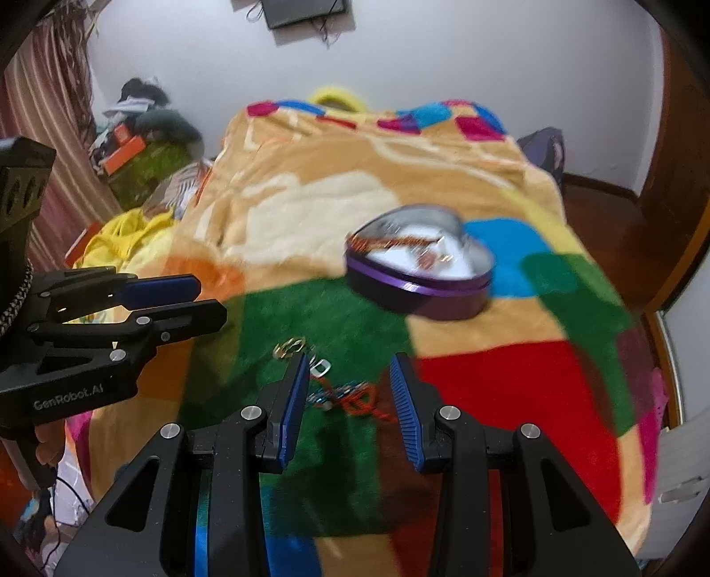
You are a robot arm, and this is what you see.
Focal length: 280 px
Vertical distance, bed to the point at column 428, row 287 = 2.6 centimetres
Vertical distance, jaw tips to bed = 2.4 centimetres
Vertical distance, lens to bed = 14.0 centimetres
